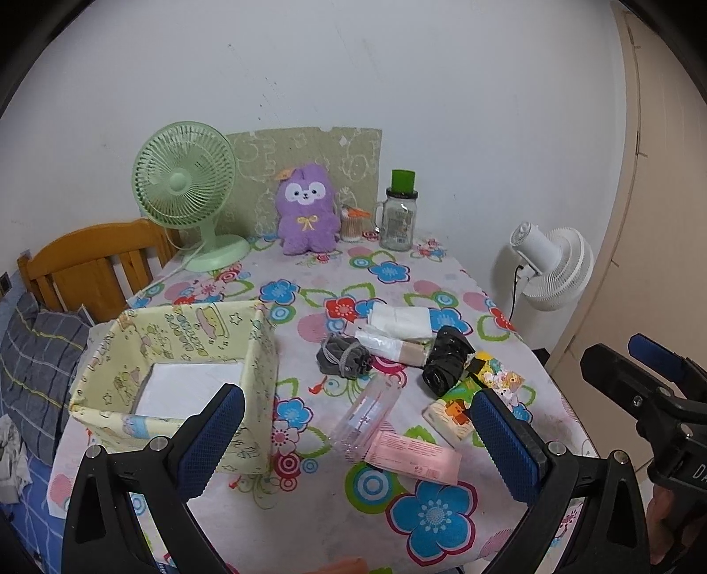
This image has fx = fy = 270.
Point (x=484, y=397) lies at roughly 10 centimeters from the camera.
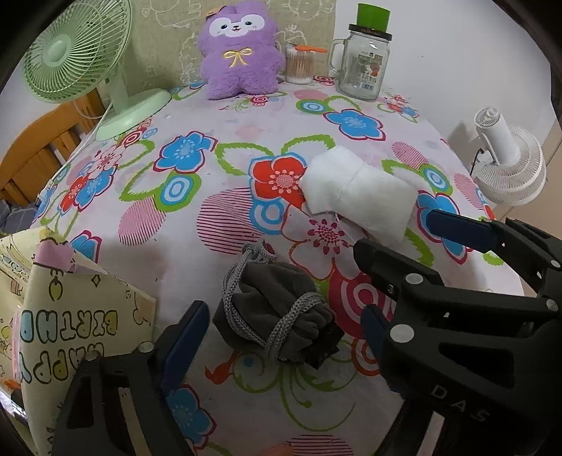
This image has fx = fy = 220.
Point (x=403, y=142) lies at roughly 23 centimeters from the camera.
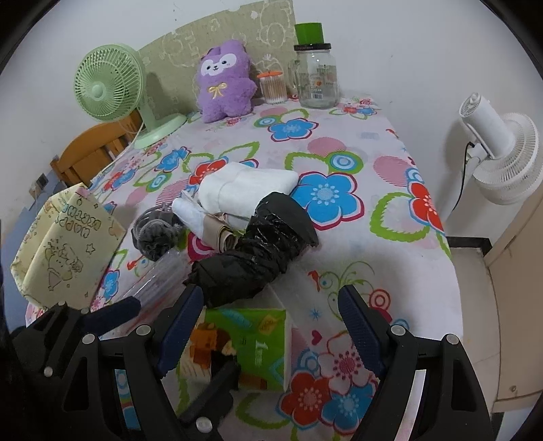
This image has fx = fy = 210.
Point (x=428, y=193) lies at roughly 19 centimeters from the camera.
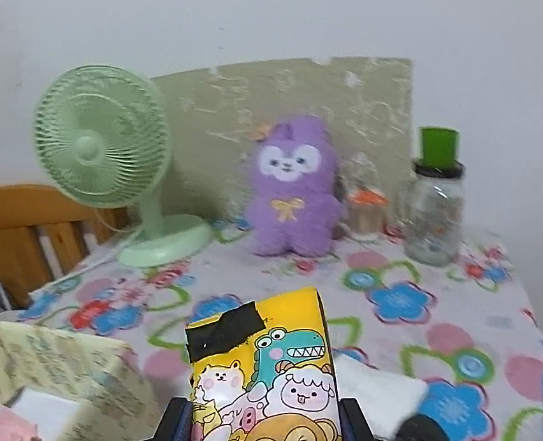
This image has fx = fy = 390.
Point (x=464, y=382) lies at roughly 32 centimeters from the camera.
